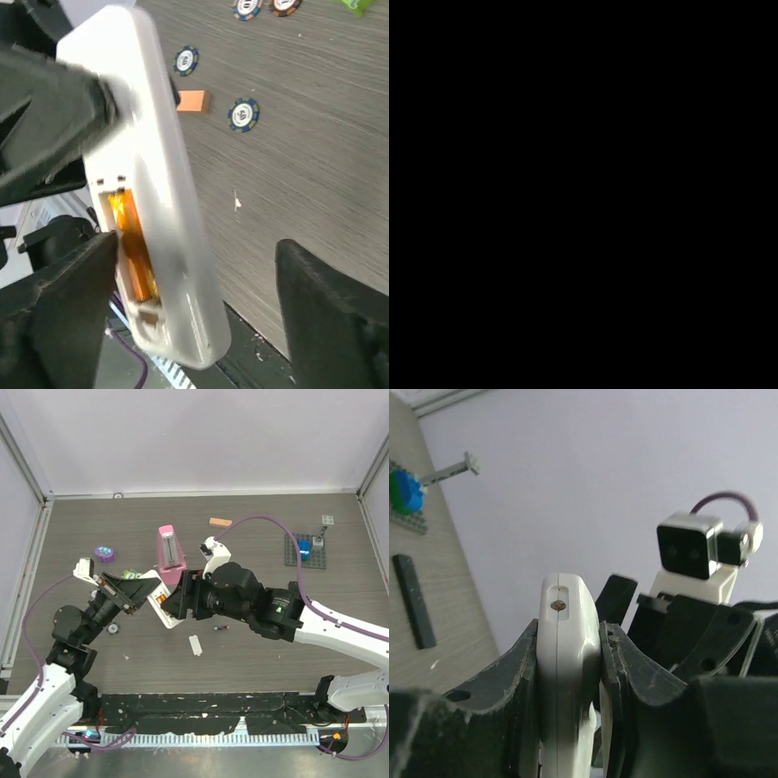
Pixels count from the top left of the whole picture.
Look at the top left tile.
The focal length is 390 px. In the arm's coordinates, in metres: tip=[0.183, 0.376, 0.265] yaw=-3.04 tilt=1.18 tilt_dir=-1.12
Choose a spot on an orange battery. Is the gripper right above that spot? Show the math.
Orange battery: at (129, 235)
Spot straight below the gripper: (194, 245)
Offset right in the picture: about -0.015 m
Offset up in the picture: about 0.003 m
Picture right, in the arm's axes = (cos(yaw), sin(yaw)) = (cos(-3.04), sin(-3.04)) = (-0.995, -0.101)
Picture up, in the arm's axes = (-sin(yaw), cos(yaw)) = (0.101, -0.995)
Move = offset right * picture right + offset up * picture up = -0.015 * (-0.995, -0.101) + 0.003 * (0.101, -0.995) = (0.015, -0.001) m
New position = tip + move = (0.183, 0.376) + (0.015, -0.001) = (0.198, 0.375) m
Distance to move = sqrt(0.015^2 + (-0.001)^2) = 0.015 m
Lined up (within 0.02 m)? 0.015 < 0.02, so yes
